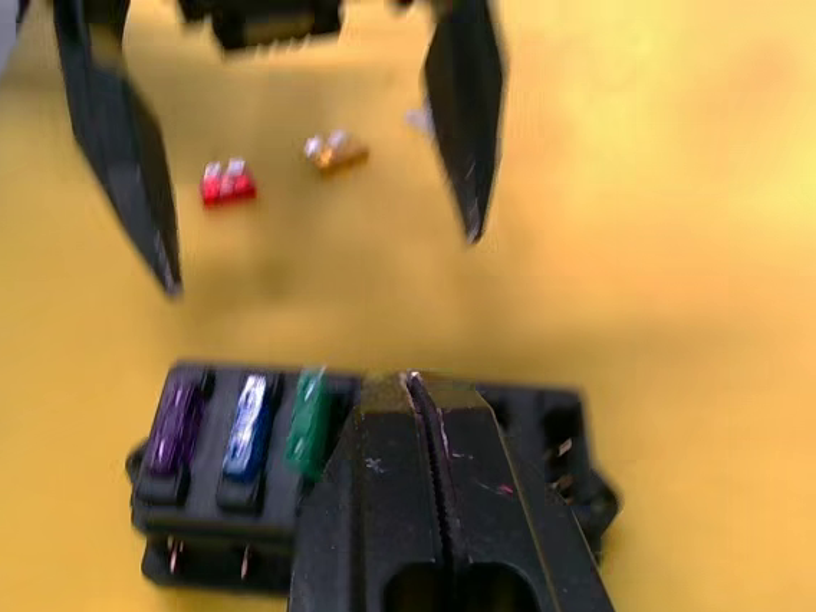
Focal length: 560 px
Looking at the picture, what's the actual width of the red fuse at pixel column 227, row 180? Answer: 18mm
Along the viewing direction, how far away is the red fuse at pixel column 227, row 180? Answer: 194mm
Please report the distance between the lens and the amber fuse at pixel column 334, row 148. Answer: 204mm
